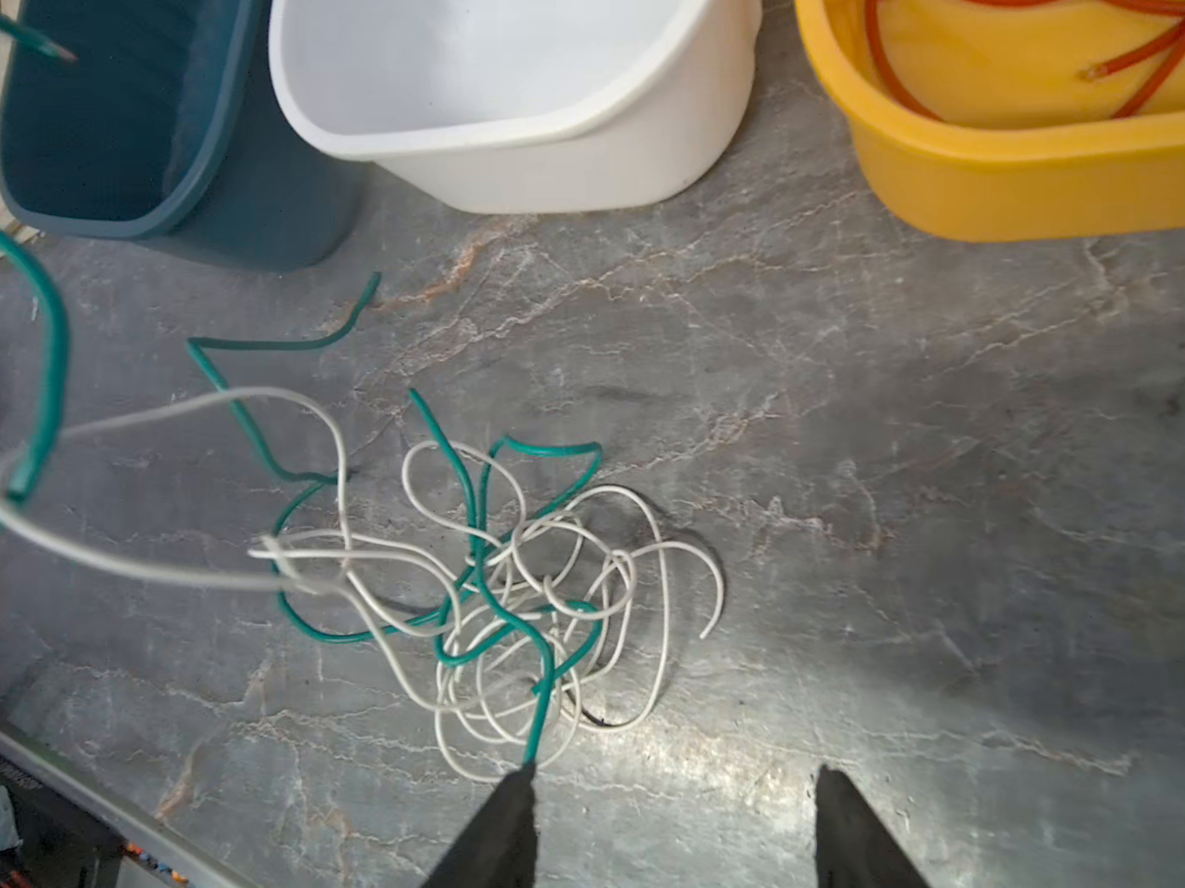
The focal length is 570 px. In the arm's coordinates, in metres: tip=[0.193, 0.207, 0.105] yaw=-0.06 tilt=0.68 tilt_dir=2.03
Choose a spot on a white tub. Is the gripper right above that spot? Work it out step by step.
White tub: at (525, 97)
Going straight down, the gripper lands at: (777, 677)
Error right in the image ~ -0.096 m
Error up in the image ~ 0.208 m
Image right, in the arm's axes = (cos(yaw), sin(yaw)) = (cos(-0.06), sin(-0.06)) = (0.998, -0.060)
Image up, in the arm's axes = (-sin(yaw), cos(yaw)) = (0.060, 0.998)
Move = error right * image right + error up * image up = -0.096 * (0.998, -0.060) + 0.208 * (0.060, 0.998) = (-0.083, 0.213) m
Target = tip + move = (0.193, 0.207) + (-0.083, 0.213) = (0.110, 0.420) m
Length of the move = sqrt((-0.083)**2 + 0.213**2) = 0.229 m
Lined up (within 0.02 m)? 0.229 >= 0.02, so no
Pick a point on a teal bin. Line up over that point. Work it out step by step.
Teal bin: at (151, 150)
Going straight down, the gripper lands at: (777, 677)
Error right in the image ~ -0.314 m
Error up in the image ~ 0.230 m
Image right, in the arm's axes = (cos(yaw), sin(yaw)) = (cos(-0.06), sin(-0.06)) = (0.998, -0.060)
Image up, in the arm's axes = (-sin(yaw), cos(yaw)) = (0.060, 0.998)
Move = error right * image right + error up * image up = -0.314 * (0.998, -0.060) + 0.230 * (0.060, 0.998) = (-0.300, 0.248) m
Target = tip + move = (0.193, 0.207) + (-0.300, 0.248) = (-0.107, 0.455) m
Length of the move = sqrt((-0.300)**2 + 0.248**2) = 0.389 m
Lined up to begin with (within 0.02 m)? 0.389 >= 0.02, so no
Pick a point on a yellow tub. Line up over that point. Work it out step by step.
Yellow tub: at (1025, 167)
Going straight down, the gripper lands at: (777, 677)
Error right in the image ~ 0.064 m
Error up in the image ~ 0.108 m
Image right, in the arm's axes = (cos(yaw), sin(yaw)) = (cos(-0.06), sin(-0.06)) = (0.998, -0.060)
Image up, in the arm's axes = (-sin(yaw), cos(yaw)) = (0.060, 0.998)
Move = error right * image right + error up * image up = 0.064 * (0.998, -0.060) + 0.108 * (0.060, 0.998) = (0.070, 0.104) m
Target = tip + move = (0.193, 0.207) + (0.070, 0.104) = (0.263, 0.311) m
Length of the move = sqrt(0.070**2 + 0.104**2) = 0.125 m
Lined up to begin with (within 0.02 m)? 0.125 >= 0.02, so no
